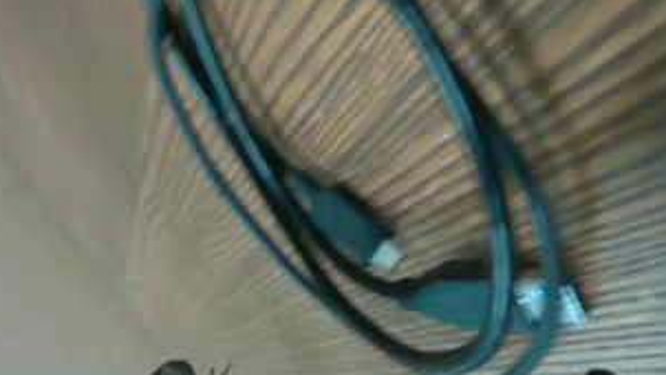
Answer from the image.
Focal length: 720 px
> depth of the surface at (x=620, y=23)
9.7 centimetres.
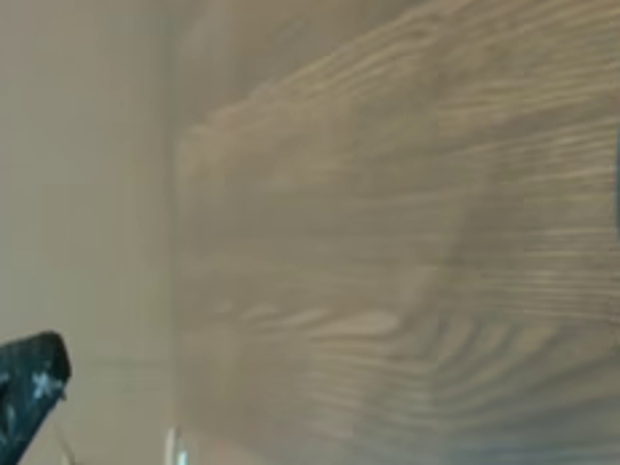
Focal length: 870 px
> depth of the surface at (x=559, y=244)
35.2 centimetres.
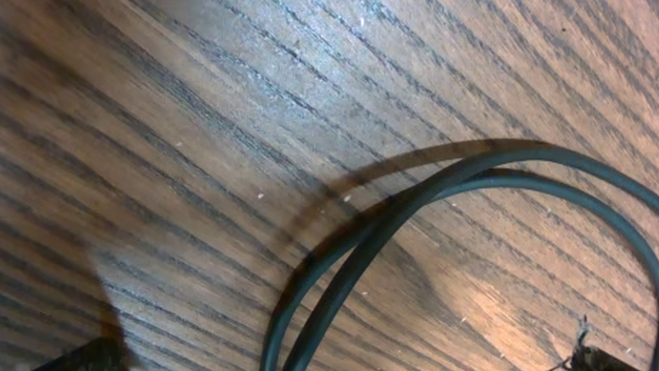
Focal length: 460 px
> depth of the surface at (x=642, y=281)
15.2 centimetres.
